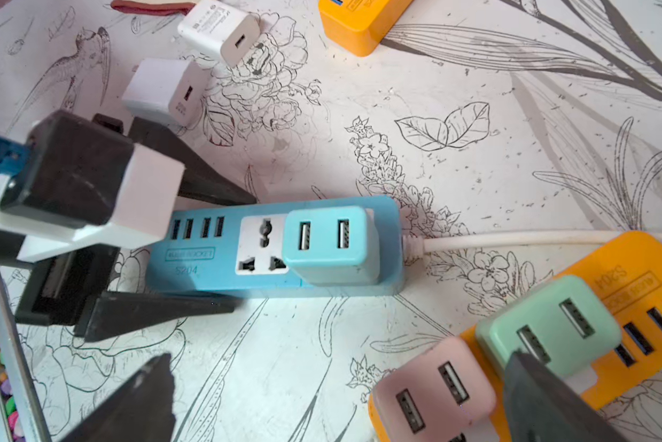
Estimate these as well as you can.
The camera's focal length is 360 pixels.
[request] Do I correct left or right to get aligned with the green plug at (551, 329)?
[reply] right
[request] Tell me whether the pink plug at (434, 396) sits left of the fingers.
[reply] no
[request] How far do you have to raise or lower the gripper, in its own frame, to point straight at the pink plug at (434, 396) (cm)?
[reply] 4 cm down
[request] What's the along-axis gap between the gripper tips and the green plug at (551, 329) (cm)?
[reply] approximately 3 cm
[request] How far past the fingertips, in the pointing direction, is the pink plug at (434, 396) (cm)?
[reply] approximately 2 cm
